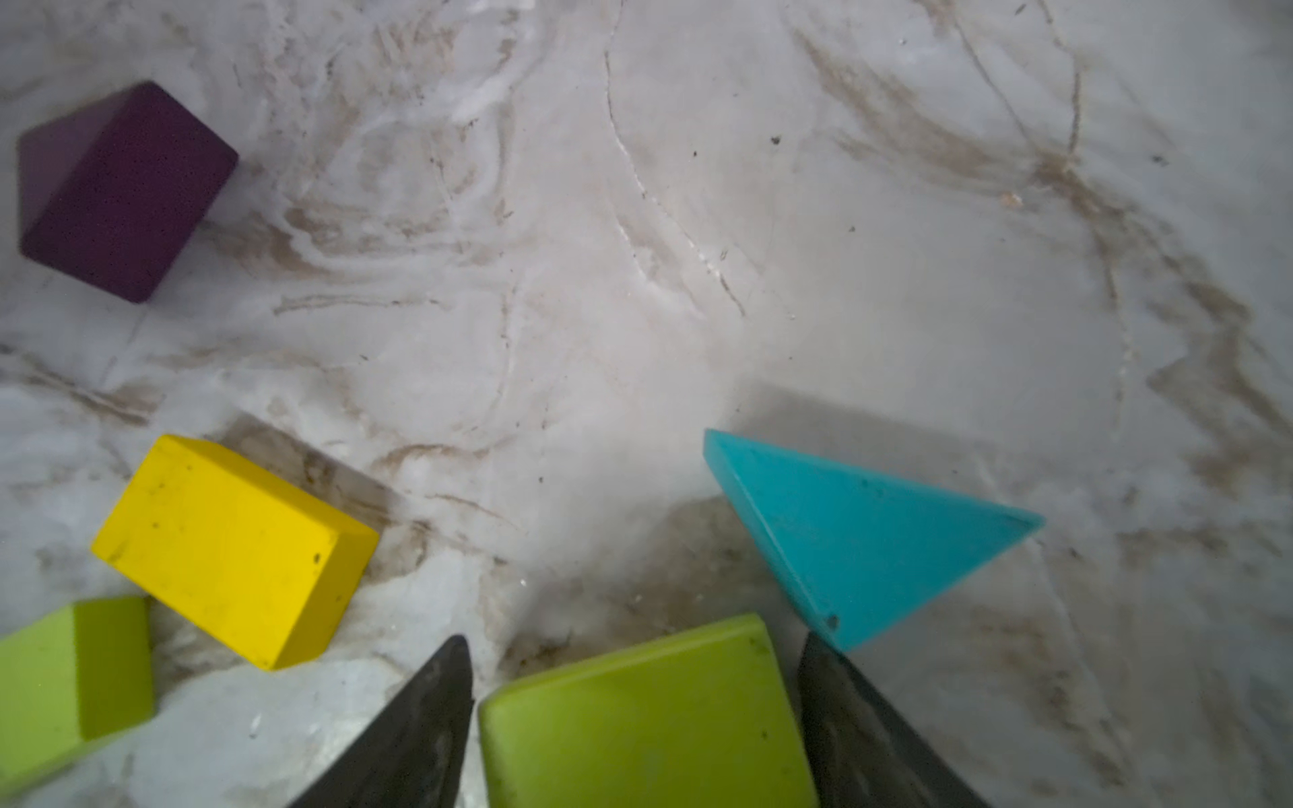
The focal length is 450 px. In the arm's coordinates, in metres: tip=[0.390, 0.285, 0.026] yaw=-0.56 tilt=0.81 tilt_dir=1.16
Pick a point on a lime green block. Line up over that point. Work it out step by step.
Lime green block: pixel (644, 720)
Going straight down, the gripper lands at: (639, 659)
Error right in the image ≈ 0.002 m
Error up in the image ≈ -0.008 m
Image right, in the arm's axes = (cos(yaw), sin(yaw)) = (cos(-0.56), sin(-0.56)) = (0.847, -0.531)
Image up, in the arm's axes = (-sin(yaw), cos(yaw)) = (0.531, 0.847)
Move = error right × image right + error up × image up = 0.002 × (0.847, -0.531) + (-0.008) × (0.531, 0.847) = (-0.003, -0.008) m
Target = tip + move = (0.390, 0.285) + (-0.003, -0.008) = (0.387, 0.277) m
Distance to move = √((-0.003)² + (-0.008)²) = 0.009 m
Already lined up (within 0.02 m)? 0.009 < 0.02, so yes
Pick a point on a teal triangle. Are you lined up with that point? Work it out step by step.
Teal triangle: pixel (854, 530)
Going straight down, the gripper lands at: (639, 659)
Error right in the image ≈ 0.040 m
Error up in the image ≈ 0.023 m
Image right, in the arm's axes = (cos(yaw), sin(yaw)) = (cos(-0.56), sin(-0.56)) = (0.847, -0.531)
Image up, in the arm's axes = (-sin(yaw), cos(yaw)) = (0.531, 0.847)
Move = error right × image right + error up × image up = 0.040 × (0.847, -0.531) + 0.023 × (0.531, 0.847) = (0.046, -0.002) m
Target = tip + move = (0.390, 0.285) + (0.046, -0.002) = (0.436, 0.283) m
Distance to move = √(0.046² + (-0.002)²) = 0.046 m
Lined up (within 0.02 m)? 0.046 ≥ 0.02, so no
